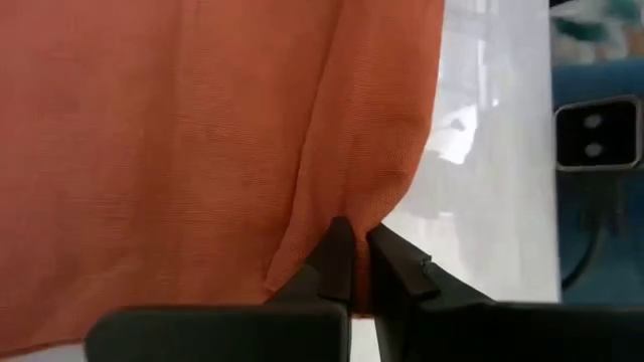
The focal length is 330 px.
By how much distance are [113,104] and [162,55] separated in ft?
0.066

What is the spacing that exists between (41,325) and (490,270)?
19.2cm

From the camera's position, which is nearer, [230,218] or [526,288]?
[230,218]

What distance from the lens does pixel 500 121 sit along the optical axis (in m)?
0.191

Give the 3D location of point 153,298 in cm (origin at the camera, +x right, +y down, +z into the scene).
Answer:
(-4.8, 3.2, 9.1)

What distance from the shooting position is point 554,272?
21.9cm

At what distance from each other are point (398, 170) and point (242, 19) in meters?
0.072

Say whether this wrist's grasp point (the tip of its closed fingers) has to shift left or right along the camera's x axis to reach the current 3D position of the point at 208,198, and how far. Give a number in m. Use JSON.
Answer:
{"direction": "left", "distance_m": 0.045}

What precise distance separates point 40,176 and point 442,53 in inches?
6.62

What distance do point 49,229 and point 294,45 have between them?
0.092 meters

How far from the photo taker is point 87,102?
8.5 cm

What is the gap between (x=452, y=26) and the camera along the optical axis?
169mm

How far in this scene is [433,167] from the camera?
0.519 feet

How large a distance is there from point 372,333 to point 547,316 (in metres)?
0.111

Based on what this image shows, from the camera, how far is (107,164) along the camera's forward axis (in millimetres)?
86

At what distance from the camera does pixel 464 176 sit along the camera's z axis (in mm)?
171

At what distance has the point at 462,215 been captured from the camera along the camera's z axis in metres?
0.170

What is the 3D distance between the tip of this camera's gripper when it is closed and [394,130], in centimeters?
4.0

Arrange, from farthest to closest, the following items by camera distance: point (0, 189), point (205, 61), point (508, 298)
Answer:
point (508, 298), point (205, 61), point (0, 189)

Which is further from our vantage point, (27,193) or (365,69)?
(365,69)

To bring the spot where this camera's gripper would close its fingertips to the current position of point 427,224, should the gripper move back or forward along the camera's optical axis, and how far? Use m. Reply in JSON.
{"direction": "forward", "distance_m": 0.045}

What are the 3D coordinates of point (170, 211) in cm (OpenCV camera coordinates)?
(-4.5, 0.8, 9.4)

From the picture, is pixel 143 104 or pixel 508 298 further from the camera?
pixel 508 298

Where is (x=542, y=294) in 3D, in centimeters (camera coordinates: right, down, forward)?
(14.3, 7.2, 21.1)

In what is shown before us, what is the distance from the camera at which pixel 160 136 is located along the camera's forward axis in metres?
0.094

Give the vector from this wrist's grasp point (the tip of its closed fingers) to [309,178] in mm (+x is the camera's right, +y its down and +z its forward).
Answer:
(-15, -21, 3)

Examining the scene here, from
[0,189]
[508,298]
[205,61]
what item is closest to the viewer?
[0,189]
